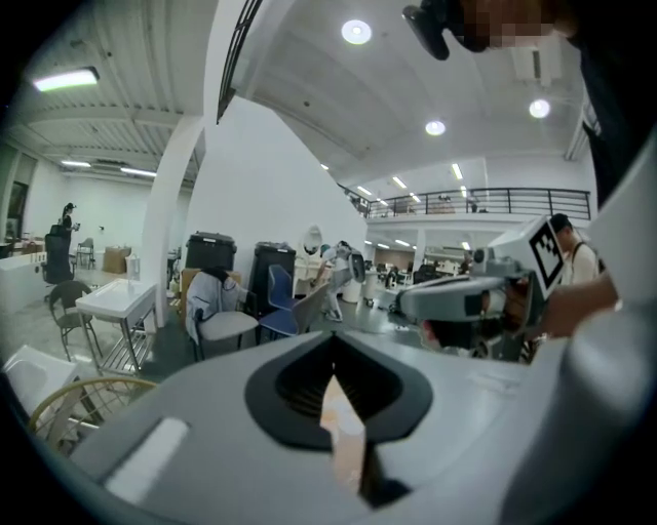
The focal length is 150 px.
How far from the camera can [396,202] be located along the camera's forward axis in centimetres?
730.1

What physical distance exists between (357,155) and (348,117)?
213.7cm

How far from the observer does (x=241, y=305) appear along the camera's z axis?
132.2 centimetres

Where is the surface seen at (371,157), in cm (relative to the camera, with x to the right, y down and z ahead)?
(207.5, -496.9, 670.6)

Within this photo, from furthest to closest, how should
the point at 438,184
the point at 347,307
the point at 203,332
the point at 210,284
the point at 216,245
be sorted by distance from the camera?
the point at 438,184
the point at 347,307
the point at 216,245
the point at 210,284
the point at 203,332

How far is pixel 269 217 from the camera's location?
2.943m

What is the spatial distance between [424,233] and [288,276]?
6.548 m

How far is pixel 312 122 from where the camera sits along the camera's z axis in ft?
17.929

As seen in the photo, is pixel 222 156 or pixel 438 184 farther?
pixel 438 184

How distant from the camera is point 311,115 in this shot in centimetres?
509.9

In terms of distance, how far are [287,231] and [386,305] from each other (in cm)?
338.9

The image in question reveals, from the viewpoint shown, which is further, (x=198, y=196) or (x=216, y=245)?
(x=198, y=196)

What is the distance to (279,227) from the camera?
3119 mm

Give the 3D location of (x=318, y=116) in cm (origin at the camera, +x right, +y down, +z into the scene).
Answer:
(-43.5, -596.0, 513.4)

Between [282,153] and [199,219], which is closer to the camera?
[199,219]

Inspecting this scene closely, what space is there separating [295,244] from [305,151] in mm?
2371

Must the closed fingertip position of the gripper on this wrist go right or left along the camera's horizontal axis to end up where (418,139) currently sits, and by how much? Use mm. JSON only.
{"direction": "right", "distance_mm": 3879}

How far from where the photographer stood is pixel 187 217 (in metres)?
1.933

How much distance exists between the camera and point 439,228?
17.927 feet

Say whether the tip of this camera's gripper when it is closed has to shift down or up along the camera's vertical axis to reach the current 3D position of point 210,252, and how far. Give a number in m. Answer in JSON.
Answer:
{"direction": "up", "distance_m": 0.112}

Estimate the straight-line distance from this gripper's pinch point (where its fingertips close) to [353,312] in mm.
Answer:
3562

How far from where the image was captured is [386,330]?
2.588 m

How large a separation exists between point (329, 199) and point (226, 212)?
265.8cm

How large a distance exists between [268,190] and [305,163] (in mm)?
1287

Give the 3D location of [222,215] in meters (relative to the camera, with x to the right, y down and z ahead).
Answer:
(-1.853, -0.726, 2.317)

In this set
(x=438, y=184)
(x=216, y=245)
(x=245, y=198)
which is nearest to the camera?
(x=216, y=245)

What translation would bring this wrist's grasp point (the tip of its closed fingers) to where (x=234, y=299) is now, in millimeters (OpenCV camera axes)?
(-883, 340, 1161)
